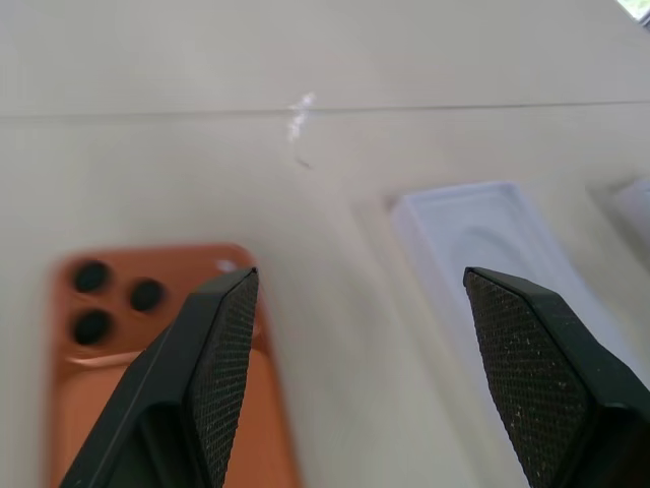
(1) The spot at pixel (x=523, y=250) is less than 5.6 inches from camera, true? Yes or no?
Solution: No.
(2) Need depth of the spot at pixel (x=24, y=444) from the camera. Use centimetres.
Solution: The camera is 11.0 centimetres from the spot at pixel (x=24, y=444).
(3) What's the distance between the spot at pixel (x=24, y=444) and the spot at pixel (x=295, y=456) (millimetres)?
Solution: That's roughly 77 millimetres.
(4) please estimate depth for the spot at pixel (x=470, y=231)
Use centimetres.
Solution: Estimated at 20.9 centimetres.
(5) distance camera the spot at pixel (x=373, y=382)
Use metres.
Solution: Around 0.156 metres.
